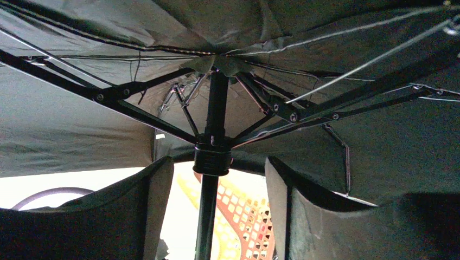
The gripper's remaining advance to be level with the black shaft at (215, 130) is 2.3 centimeters.
